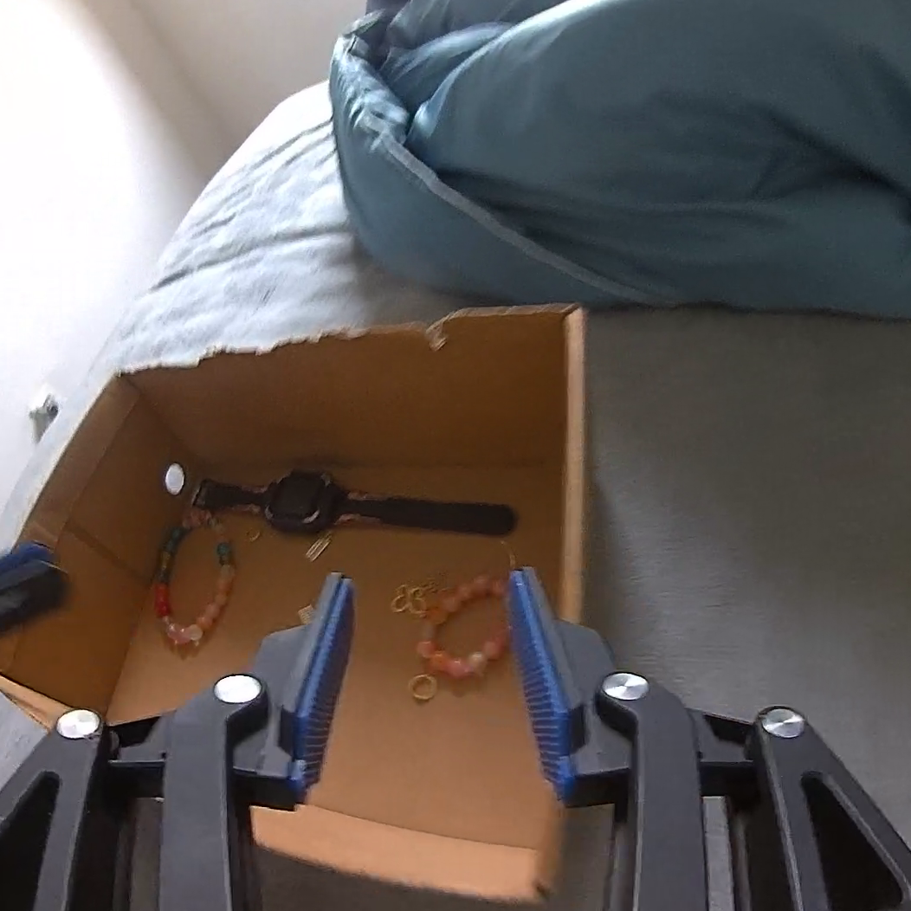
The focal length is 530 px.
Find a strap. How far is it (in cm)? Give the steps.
Location: (495, 520)
Edges: (340, 506), (516, 522)
Apparent span = √((516 - 340)² + (522 - 506)²) = 177 px
Real span ≈ 10.6 cm
Distance = focal length × real span / apparent span = 530 × 10.6 / 177 = 31.7 cm
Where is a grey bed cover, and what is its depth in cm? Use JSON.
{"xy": [856, 524], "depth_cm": 21.7}
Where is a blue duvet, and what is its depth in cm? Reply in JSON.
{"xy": [654, 98], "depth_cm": 24.3}
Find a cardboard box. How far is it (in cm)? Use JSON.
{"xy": [432, 793], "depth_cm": 21.4}
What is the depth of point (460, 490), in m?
0.31
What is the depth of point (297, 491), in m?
0.33
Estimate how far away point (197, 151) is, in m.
1.58
